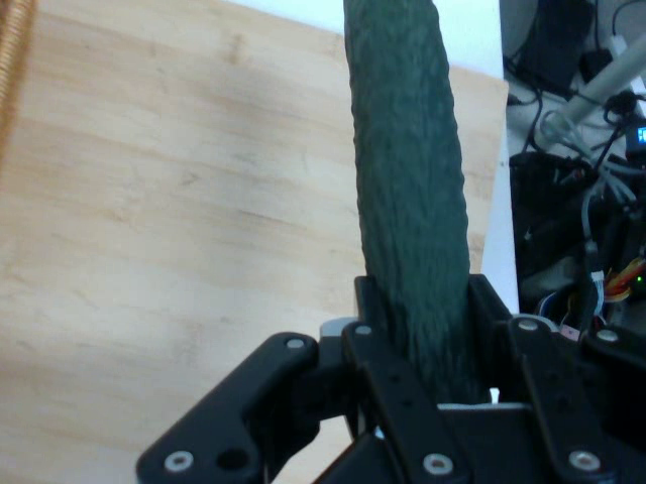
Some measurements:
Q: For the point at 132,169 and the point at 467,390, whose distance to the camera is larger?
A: the point at 132,169
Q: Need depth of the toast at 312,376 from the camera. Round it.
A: can't see any toast
